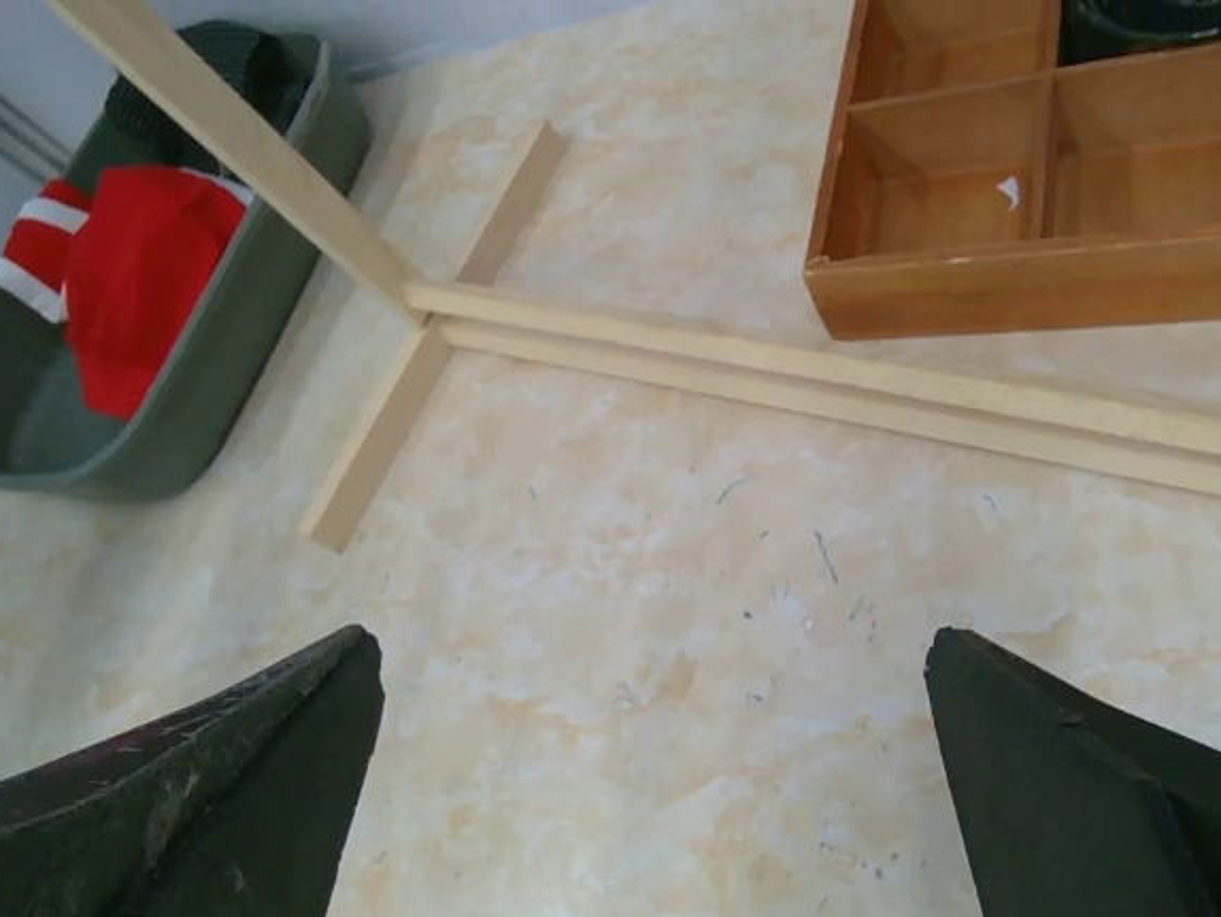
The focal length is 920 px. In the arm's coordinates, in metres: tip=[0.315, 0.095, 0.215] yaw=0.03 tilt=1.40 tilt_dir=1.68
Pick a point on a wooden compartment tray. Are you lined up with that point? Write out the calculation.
Wooden compartment tray: at (1045, 169)
Going straight down, the gripper lands at: (911, 846)
Offset right in the image ≈ 0.092 m
Offset up in the image ≈ 0.242 m
Image right, in the arm's axes = (cos(yaw), sin(yaw)) = (cos(0.03), sin(0.03)) = (1.000, 0.030)
Image up, in the arm's axes = (-sin(yaw), cos(yaw)) = (-0.030, 1.000)
Move = offset right · image right + offset up · image up = 0.092 · (1.000, 0.030) + 0.242 · (-0.030, 1.000) = (0.085, 0.245) m
Target = tip + move = (0.315, 0.095) + (0.085, 0.245) = (0.400, 0.340) m
Distance to move = √(0.085² + 0.245²) = 0.259 m
Lined up (within 0.02 m)? 0.259 ≥ 0.02, so no
